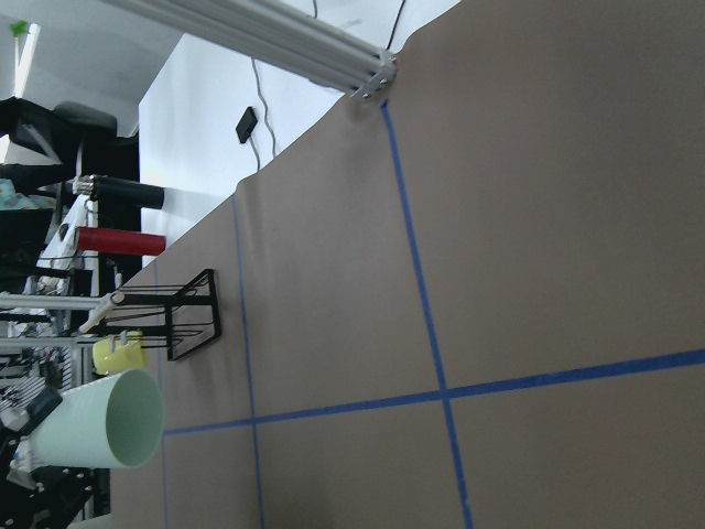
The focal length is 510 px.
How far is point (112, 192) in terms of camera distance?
1.39 m

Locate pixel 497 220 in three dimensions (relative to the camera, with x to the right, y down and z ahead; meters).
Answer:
(0.139, -0.040, 0.488)

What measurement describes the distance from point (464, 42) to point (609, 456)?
416mm

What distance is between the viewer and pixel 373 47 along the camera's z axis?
1.921 feet

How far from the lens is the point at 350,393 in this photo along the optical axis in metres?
0.63

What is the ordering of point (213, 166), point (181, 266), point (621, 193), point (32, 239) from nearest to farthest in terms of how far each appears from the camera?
1. point (621, 193)
2. point (181, 266)
3. point (213, 166)
4. point (32, 239)

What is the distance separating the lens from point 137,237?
4.566ft

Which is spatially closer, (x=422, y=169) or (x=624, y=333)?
(x=624, y=333)

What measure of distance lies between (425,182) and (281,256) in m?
0.30

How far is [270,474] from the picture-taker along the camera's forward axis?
76.1cm

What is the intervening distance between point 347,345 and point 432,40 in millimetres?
375

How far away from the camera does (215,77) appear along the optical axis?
126.8 cm

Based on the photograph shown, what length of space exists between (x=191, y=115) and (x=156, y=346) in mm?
646

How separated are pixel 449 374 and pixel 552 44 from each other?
326 mm

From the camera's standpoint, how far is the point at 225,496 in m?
0.86

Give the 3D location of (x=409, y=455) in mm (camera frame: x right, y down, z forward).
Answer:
(61, 210, 552)

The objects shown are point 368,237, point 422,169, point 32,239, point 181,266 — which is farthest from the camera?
point 32,239

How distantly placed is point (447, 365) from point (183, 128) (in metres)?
1.16

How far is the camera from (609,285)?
404 millimetres

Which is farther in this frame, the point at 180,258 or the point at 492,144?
the point at 180,258

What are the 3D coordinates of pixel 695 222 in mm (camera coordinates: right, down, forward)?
(245, -29, 362)

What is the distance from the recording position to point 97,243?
1323mm

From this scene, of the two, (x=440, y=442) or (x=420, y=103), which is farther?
(x=420, y=103)
